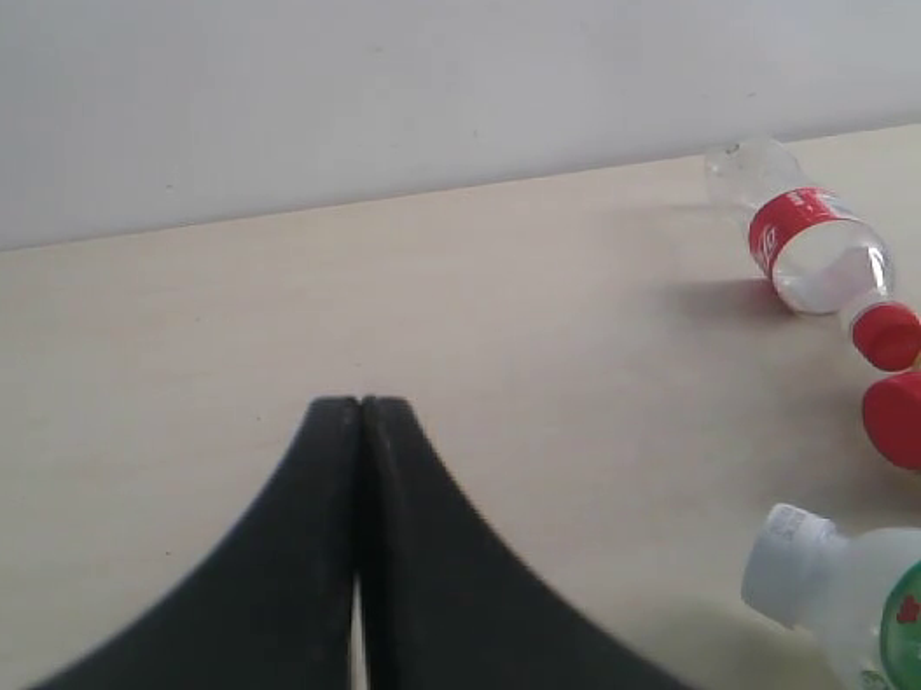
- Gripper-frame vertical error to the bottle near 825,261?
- Down 11.0 cm
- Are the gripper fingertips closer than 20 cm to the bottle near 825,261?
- No
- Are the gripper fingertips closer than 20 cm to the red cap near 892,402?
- No
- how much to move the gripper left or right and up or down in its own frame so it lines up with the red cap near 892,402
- Right 23.0 cm / down 13.0 cm
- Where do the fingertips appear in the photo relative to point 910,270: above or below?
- Below
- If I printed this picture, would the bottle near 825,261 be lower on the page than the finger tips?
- No
